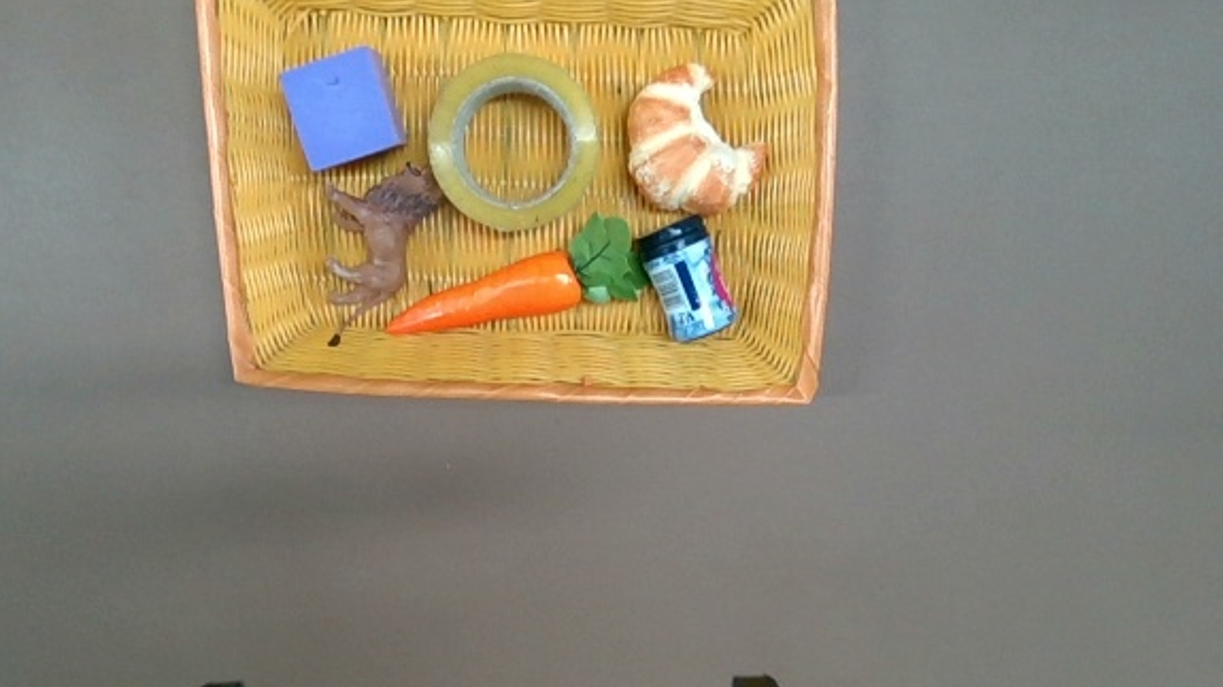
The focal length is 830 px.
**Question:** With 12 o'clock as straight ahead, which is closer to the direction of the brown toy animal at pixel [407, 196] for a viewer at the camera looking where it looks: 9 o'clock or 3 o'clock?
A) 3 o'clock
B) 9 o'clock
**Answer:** B

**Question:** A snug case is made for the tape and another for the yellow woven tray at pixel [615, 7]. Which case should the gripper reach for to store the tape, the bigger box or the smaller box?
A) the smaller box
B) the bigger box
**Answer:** A

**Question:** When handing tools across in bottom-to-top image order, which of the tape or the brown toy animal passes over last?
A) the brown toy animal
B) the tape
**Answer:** B

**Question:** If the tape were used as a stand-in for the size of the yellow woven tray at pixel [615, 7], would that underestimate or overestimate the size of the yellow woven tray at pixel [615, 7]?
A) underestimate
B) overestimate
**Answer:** A

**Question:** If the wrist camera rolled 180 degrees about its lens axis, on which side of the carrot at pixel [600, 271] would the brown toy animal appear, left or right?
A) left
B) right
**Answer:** B

